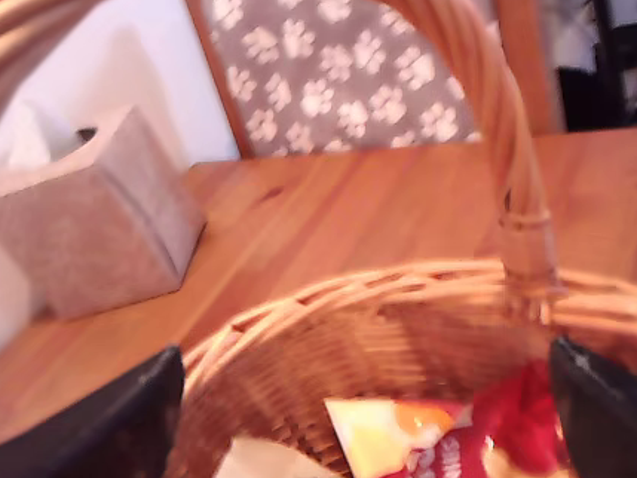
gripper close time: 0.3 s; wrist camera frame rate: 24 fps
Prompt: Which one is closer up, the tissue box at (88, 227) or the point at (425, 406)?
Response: the point at (425, 406)

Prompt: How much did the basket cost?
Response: The photo can't tell me that.

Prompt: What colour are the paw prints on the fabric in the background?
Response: White or cream

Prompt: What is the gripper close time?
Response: 0.3 s

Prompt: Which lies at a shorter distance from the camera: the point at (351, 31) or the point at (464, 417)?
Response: the point at (464, 417)

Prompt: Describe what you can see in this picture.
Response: A wicker basket with a tall handle sits on a wooden table, with a shiny, colourful packet and something pale inside it. A tissue box stands to the left, and behind the table is fabric with a paw print pattern. Dark gripper fingers show at the lower left and right edges.

